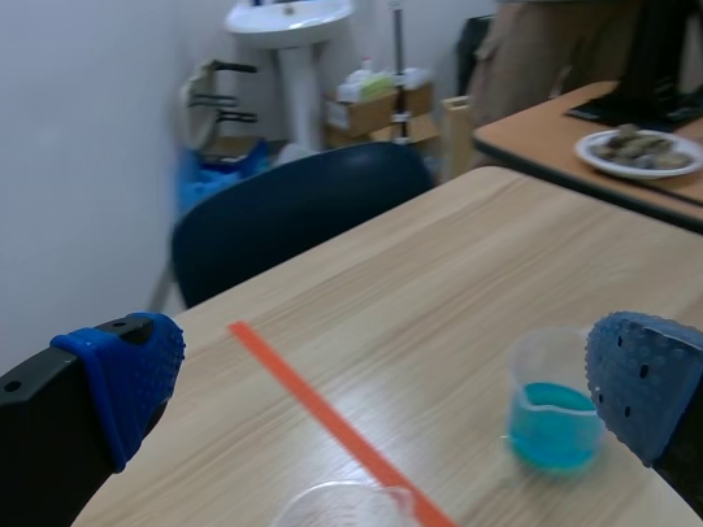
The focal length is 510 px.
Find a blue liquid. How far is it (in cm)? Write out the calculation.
Pixel: (555, 440)
Endpoints: (510, 420), (602, 435)
Span in the image = √((602 - 510)² + (435 - 420)²) = 93 px
Actual span ≈ 7.0 cm
Distance = focal length · actual span / span in the image = 510 · 7.0 / 93 = 38.4 cm
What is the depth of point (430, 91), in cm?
234.3
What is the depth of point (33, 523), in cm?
7.9
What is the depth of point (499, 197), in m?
0.781
